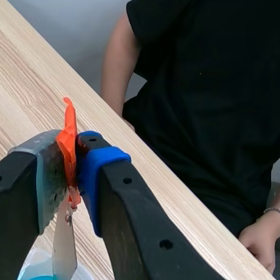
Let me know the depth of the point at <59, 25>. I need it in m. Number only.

0.907

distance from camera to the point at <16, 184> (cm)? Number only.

8.5

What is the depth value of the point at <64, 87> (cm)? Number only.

59.0

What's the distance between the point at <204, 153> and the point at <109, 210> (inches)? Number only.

24.7

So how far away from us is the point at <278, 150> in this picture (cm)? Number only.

71.5

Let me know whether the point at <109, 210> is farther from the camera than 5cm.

yes

